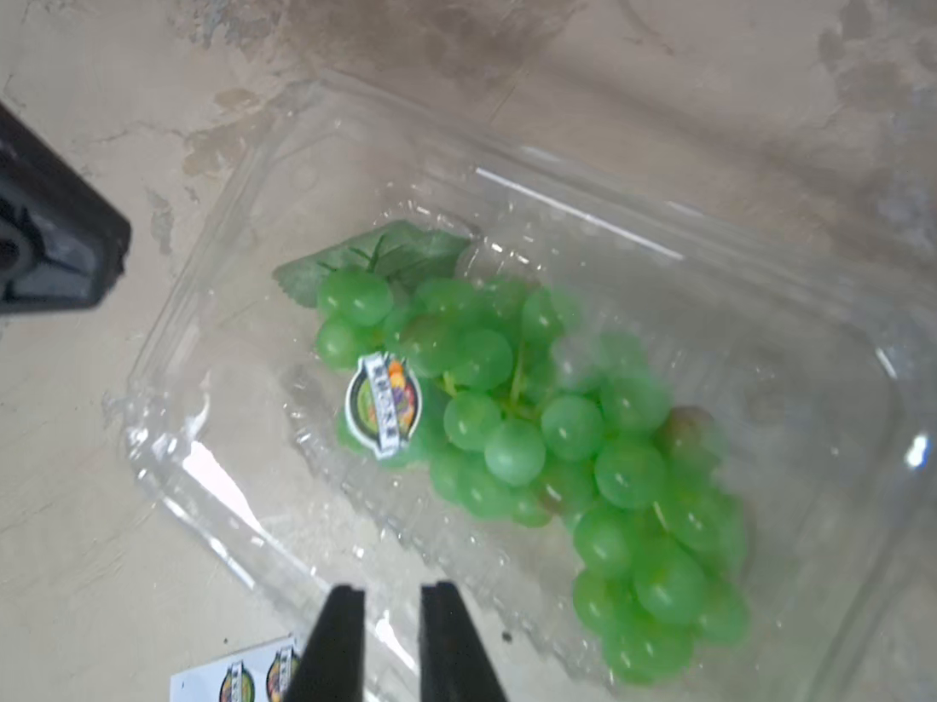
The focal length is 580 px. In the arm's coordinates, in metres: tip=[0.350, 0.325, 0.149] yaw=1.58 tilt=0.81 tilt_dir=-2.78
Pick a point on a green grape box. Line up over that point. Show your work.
Green grape box: pixel (824, 341)
Going straight down, the gripper lands at: (519, 543)
Offset right in the image ≈ 0.106 m
Offset up in the image ≈ 0.063 m
Image right, in the arm's axes = (cos(yaw), sin(yaw)) = (cos(1.58), sin(1.58)) = (-0.009, 1.000)
Image up, in the arm's axes = (-sin(yaw), cos(yaw)) = (-1.000, -0.009)
Move = offset right × image right + offset up × image up = 0.106 × (-0.009, 1.000) + 0.063 × (-1.000, -0.009) = (-0.064, 0.105) m
Goal = tip + move = (0.350, 0.325) + (-0.064, 0.105) = (0.286, 0.430) m
Distance to move = √((-0.064)² + 0.105²) = 0.123 m
Lined up to begin with (within 0.02 m)? 0.123 ≥ 0.02, so no
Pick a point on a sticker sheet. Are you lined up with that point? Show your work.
Sticker sheet: pixel (235, 696)
Going straight down, the gripper lands at: (519, 543)
Offset right in the image ≈ -0.123 m
Offset up in the image ≈ -0.062 m
Image right, in the arm's axes = (cos(yaw), sin(yaw)) = (cos(1.58), sin(1.58)) = (-0.009, 1.000)
Image up, in the arm's axes = (-sin(yaw), cos(yaw)) = (-1.000, -0.009)
Move = offset right × image right + offset up × image up = -0.123 × (-0.009, 1.000) + (-0.062) × (-1.000, -0.009) = (0.063, -0.122) m
Goal = tip + move = (0.350, 0.325) + (0.063, -0.122) = (0.413, 0.203) m
Distance to move = √(0.063² + (-0.122)²) = 0.137 m
Lined up (within 0.02 m)? 0.137 ≥ 0.02, so no
